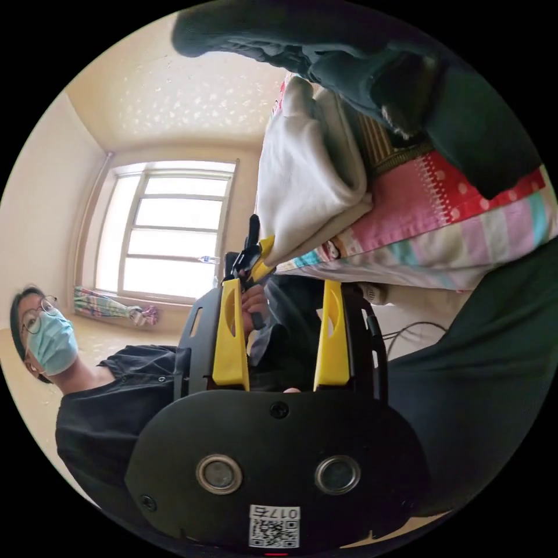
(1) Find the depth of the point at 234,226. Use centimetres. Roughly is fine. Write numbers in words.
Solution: two hundred one centimetres
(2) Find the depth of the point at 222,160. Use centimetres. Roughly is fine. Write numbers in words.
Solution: one hundred ninety-one centimetres
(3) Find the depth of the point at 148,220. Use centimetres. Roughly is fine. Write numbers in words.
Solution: one hundred ninety centimetres
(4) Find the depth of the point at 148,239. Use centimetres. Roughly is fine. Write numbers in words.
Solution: one hundred ninety-one centimetres
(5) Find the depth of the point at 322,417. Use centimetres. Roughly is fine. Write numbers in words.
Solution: four centimetres
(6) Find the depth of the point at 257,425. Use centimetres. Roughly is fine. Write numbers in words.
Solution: four centimetres
